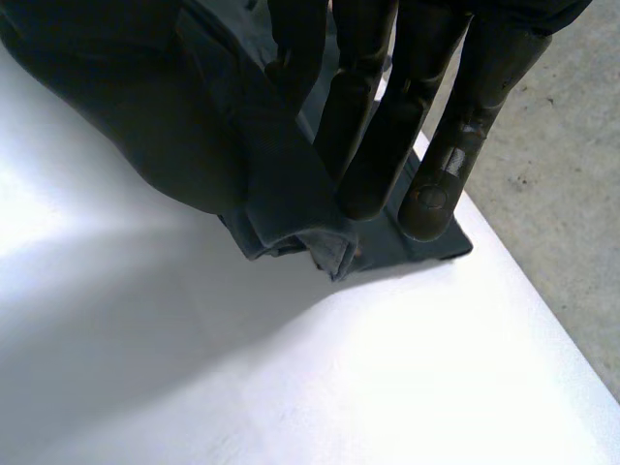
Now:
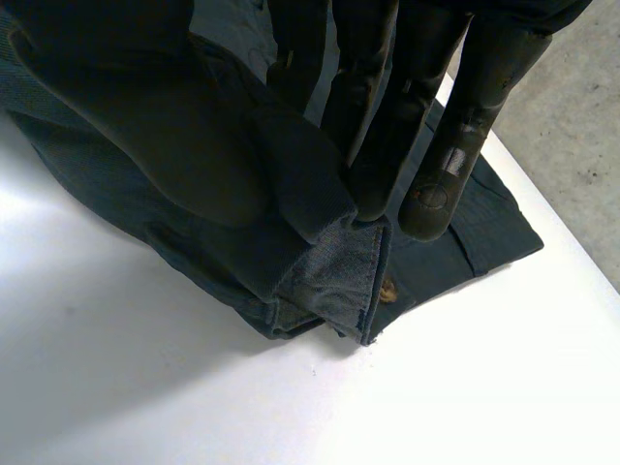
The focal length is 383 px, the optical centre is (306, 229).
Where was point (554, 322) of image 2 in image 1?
[457, 366]
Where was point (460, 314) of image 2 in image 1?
[311, 390]
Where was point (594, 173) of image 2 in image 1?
[524, 181]
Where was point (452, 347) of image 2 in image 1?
[285, 445]
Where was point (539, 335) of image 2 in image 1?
[431, 392]
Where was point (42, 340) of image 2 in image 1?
out of view
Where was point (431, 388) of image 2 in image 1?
out of view
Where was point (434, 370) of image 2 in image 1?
out of view
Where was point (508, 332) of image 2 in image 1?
[384, 399]
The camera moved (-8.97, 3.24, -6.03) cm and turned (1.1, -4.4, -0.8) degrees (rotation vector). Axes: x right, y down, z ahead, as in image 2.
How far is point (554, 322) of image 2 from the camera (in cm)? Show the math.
In image 1: (457, 366)
Lens distortion: small
Corrected for the turn = (457, 366) rotated by (-1.1, 4.4, 0.8) degrees = (491, 382)
Shift in x = 491 − 554 = -63 px
Pixels from centre = 491 − 306 = 185 px
Depth = (focal length × move right − pixels from centre × move ahead) / shift = (383 × (-8.97) − 185 × (-6.03)) / (-63) = (-3435.51 − (-1115.55)) / (-63) = -2319.96 / (-63) = 36.8 cm
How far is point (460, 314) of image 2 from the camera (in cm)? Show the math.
In image 1: (311, 390)
Lens distortion: small
Corrected for the turn = (311, 390) rotated by (-1.1, 4.4, 0.8) degrees = (338, 400)
Shift in x = 338 − 460 = -122 px
Pixels from centre = 338 − 306 = 32 px
Depth = (focal length × move right − pixels from centre × move ahead) / shift = (383 × (-8.97) − 32 × (-6.03)) / (-122) = (-3435.51 − (-192.96)) / (-122) = -3242.55 / (-122) = 26.6 cm
